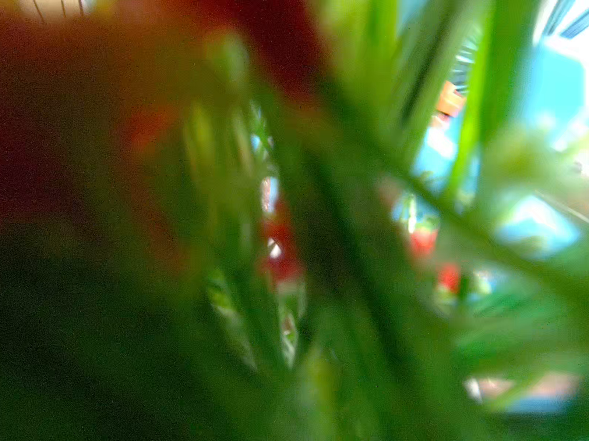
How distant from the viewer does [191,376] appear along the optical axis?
0.086 m

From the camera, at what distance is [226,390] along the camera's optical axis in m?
0.085

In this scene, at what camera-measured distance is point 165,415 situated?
78 millimetres

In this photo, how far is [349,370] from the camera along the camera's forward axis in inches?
4.18

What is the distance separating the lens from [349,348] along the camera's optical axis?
0.108 metres

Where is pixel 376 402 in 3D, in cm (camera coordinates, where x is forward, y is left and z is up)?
(7.0, -2.3, -4.8)

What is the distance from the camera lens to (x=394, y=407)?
3.78 inches

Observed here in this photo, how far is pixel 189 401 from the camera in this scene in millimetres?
82

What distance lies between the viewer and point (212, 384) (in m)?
0.086

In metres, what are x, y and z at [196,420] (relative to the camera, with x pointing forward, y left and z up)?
(0.061, 0.025, -0.047)

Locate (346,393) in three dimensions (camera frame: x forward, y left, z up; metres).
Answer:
(0.104, -0.021, -0.067)

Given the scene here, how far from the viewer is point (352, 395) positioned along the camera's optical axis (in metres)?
0.099
